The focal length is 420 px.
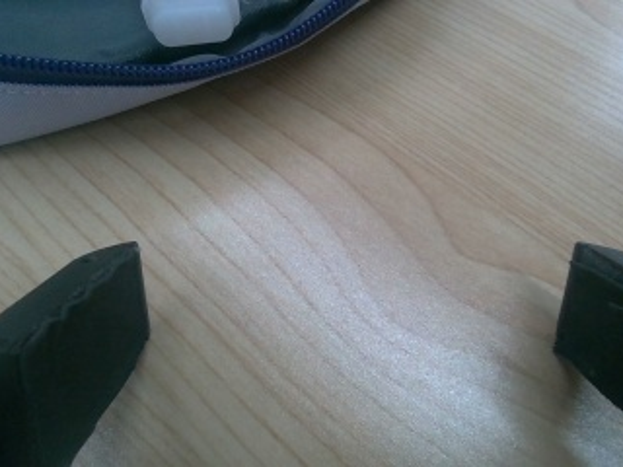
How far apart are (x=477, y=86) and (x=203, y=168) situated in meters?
0.09

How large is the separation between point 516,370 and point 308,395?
46 mm

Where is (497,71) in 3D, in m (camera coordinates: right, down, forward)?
(0.059, -0.051, 0.132)

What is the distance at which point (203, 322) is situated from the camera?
3.83 inches

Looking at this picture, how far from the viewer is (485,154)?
0.386 feet

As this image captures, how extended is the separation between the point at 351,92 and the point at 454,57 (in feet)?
0.12

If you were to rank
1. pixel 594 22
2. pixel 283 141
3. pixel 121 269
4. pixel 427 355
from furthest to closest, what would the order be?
pixel 594 22
pixel 283 141
pixel 427 355
pixel 121 269

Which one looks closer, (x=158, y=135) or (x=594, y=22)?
(x=158, y=135)

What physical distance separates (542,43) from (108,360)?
15.3cm

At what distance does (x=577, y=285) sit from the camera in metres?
0.08

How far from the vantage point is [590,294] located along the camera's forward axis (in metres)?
0.07

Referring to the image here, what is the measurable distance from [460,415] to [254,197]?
0.232 feet

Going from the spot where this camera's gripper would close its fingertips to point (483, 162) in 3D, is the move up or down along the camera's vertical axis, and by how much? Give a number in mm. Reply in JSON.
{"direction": "up", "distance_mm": 26}

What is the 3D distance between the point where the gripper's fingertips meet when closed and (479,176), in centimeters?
4.2

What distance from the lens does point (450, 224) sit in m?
0.11

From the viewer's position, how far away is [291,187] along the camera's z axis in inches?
4.46

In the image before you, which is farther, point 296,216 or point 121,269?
point 296,216

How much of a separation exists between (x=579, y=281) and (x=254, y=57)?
0.09 m

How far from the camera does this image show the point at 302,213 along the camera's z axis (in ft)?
0.36

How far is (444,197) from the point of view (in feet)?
0.37

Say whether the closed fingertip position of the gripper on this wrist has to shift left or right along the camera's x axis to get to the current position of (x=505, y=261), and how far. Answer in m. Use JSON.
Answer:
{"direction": "right", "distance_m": 0.038}

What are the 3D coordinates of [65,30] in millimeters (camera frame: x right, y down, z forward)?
(-76, -63, 129)

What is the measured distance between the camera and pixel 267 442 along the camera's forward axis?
0.282ft

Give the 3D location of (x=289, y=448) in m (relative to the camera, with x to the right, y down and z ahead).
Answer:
(-0.005, 0.044, 0.085)

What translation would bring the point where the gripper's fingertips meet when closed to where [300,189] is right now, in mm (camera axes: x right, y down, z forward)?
(-12, -18, 1)

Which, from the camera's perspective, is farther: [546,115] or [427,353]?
[546,115]

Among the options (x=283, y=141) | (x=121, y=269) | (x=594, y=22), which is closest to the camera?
(x=121, y=269)
